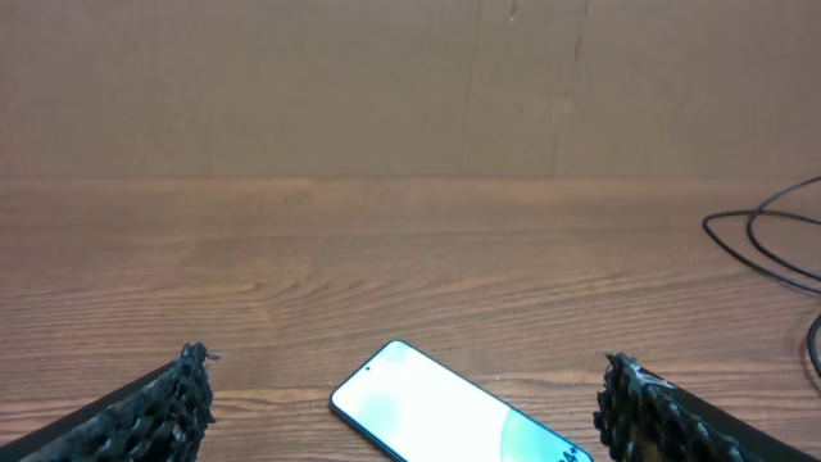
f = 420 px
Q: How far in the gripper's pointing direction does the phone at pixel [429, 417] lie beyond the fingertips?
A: About 4.7 inches along the axis.
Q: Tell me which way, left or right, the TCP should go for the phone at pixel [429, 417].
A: Right, no doubt.
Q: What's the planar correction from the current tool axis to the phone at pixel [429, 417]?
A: It's 0.5 inches to the right and 6.1 inches down.
